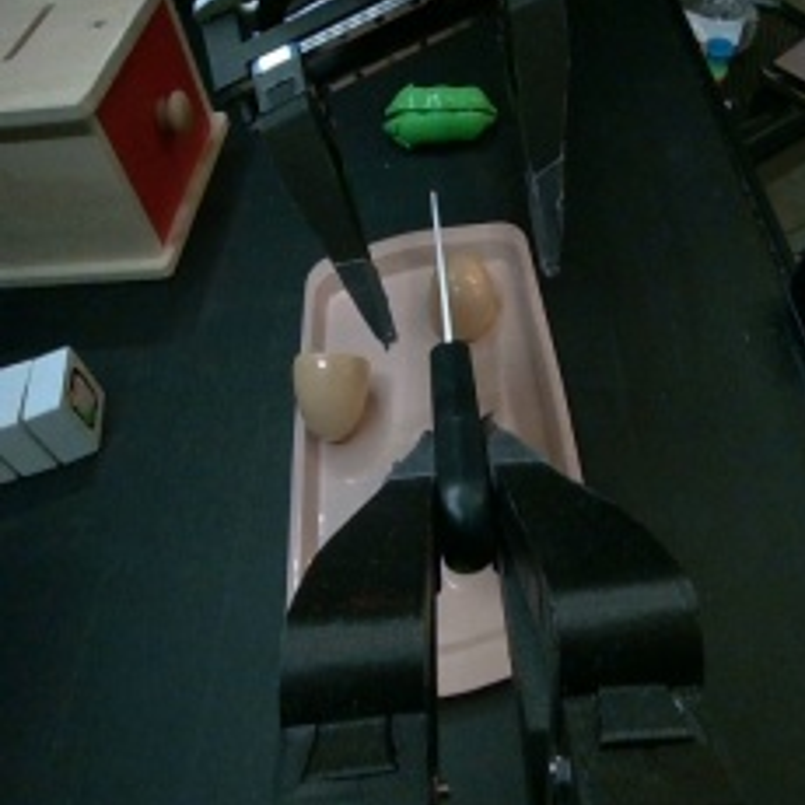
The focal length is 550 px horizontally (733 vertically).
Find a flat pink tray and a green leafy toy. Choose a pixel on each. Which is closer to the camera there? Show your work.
Flat pink tray: at (369, 442), depth ~ 30.6 cm
Green leafy toy: at (439, 110), depth ~ 40.8 cm
Comparison: 30.6 < 40.8
Answer: flat pink tray
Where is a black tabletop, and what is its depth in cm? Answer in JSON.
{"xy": [666, 337], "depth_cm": 31.5}
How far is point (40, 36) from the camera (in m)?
0.356
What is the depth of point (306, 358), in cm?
29.0
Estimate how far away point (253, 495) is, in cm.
30.3
